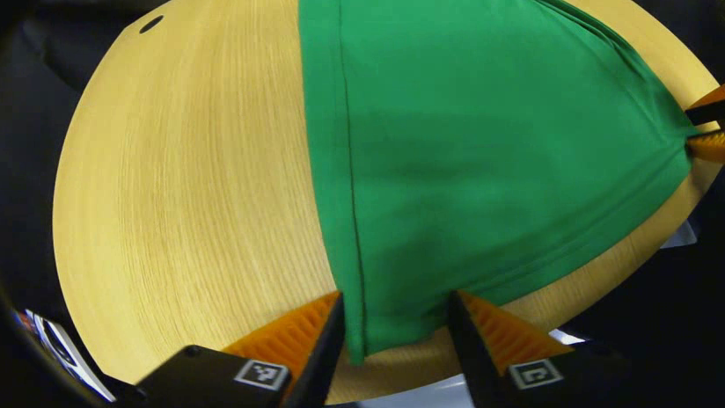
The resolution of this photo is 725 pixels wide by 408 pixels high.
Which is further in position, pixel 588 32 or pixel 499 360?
pixel 588 32

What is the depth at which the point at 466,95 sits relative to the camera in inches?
6.12

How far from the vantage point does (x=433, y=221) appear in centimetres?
13.5

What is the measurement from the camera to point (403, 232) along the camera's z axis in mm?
136

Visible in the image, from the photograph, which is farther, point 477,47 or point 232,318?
point 477,47

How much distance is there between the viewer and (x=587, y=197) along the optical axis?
0.409 ft

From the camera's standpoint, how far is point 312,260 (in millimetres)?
140

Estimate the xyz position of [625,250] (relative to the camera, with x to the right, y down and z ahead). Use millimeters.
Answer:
(157, 36, 113)

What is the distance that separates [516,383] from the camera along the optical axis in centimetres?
5.5

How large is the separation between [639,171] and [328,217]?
0.685 ft

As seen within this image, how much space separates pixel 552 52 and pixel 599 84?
51 millimetres

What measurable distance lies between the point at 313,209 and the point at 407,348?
0.312ft

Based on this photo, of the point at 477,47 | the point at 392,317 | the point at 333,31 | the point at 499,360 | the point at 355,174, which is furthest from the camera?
the point at 333,31

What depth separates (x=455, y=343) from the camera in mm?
116

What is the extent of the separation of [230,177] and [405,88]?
12.5cm

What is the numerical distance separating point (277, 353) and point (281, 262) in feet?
0.196

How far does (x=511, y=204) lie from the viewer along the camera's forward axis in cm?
13.1

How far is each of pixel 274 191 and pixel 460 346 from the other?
0.430 ft

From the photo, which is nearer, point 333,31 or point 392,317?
point 392,317

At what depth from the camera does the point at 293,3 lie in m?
0.223

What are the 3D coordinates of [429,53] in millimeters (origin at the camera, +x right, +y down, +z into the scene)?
(45, -123, 171)

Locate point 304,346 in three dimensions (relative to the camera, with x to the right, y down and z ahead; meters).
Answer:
(-0.024, 0.063, 0.095)

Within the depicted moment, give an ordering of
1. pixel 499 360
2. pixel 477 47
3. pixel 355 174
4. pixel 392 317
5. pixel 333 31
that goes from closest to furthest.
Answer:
1. pixel 499 360
2. pixel 392 317
3. pixel 355 174
4. pixel 477 47
5. pixel 333 31
